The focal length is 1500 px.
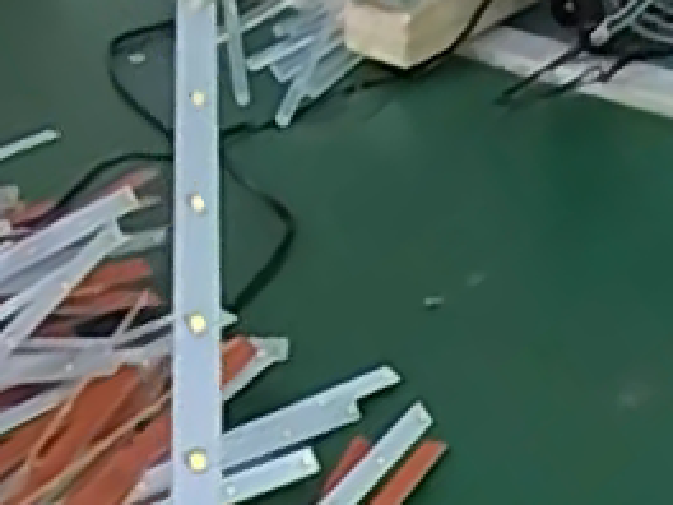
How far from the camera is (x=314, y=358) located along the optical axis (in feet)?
2.064

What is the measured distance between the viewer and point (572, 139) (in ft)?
2.737

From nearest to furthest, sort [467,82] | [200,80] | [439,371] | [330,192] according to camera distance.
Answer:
1. [200,80]
2. [439,371]
3. [330,192]
4. [467,82]

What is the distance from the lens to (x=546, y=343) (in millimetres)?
656

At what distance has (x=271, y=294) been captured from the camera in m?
0.689

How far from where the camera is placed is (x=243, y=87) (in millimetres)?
895

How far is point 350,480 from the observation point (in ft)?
1.794

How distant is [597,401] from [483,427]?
52 mm

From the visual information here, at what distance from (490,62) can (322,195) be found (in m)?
0.194

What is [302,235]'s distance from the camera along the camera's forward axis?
73.7cm

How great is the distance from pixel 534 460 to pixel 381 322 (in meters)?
0.115

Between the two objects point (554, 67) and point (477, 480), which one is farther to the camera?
point (554, 67)

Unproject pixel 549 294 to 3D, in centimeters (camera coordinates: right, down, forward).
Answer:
(10.0, 2.0, 70.1)

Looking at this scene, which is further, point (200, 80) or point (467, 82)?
point (467, 82)

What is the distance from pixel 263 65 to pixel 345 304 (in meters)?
0.292

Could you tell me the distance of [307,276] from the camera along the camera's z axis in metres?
0.700

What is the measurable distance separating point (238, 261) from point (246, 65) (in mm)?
246

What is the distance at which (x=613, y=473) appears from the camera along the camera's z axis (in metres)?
0.562

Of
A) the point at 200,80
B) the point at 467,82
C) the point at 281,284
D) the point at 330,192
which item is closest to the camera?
the point at 200,80

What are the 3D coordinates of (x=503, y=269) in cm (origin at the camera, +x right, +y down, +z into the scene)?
(8.1, 0.8, 72.0)

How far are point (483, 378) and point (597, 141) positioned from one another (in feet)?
0.836

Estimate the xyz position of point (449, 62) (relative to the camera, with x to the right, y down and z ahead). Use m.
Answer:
(0.069, -0.116, 0.912)
